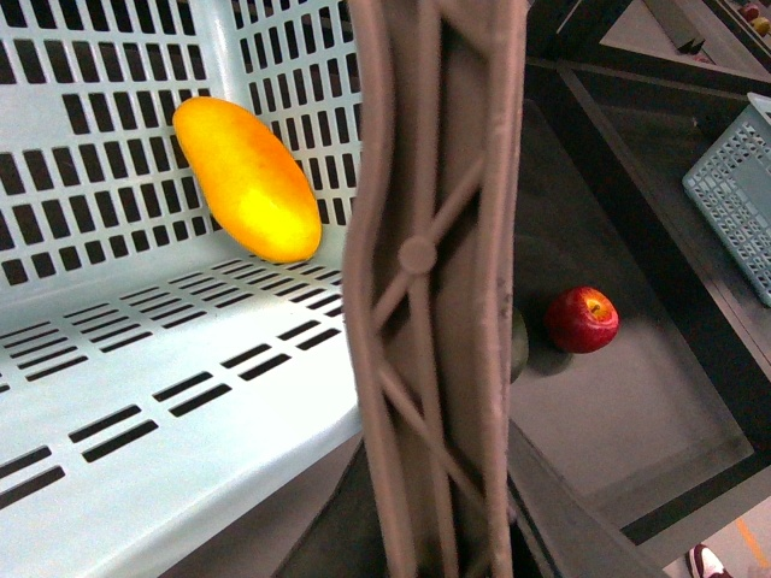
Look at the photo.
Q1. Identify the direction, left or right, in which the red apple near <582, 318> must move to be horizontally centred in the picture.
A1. left

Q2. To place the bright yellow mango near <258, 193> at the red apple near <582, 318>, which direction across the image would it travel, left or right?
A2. right

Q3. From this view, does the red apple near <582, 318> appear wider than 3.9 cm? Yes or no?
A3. yes

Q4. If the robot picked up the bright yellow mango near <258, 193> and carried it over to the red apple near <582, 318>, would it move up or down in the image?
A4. down

